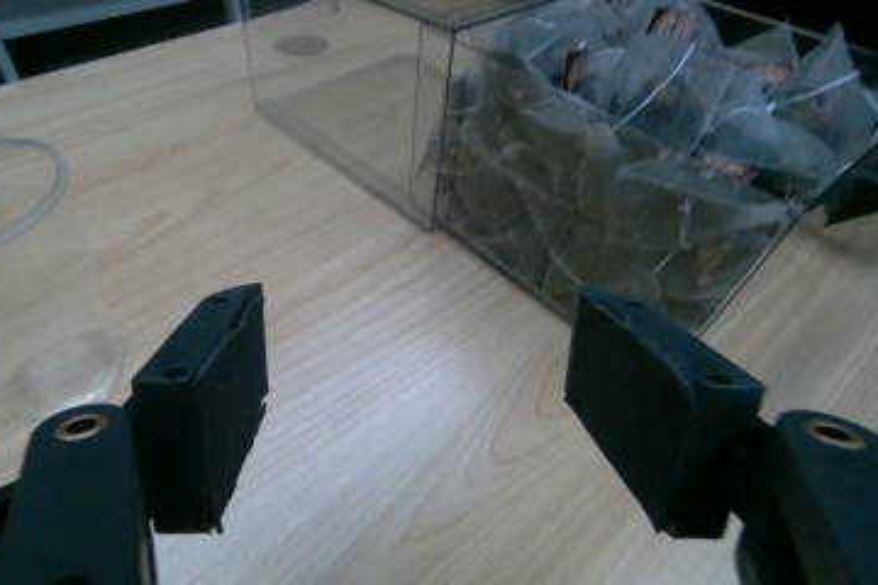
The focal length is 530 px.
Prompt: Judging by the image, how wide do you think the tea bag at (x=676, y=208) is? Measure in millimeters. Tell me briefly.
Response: I'd estimate 25 millimetres.

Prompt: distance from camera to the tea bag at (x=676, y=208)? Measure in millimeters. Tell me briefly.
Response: Approximately 181 millimetres.

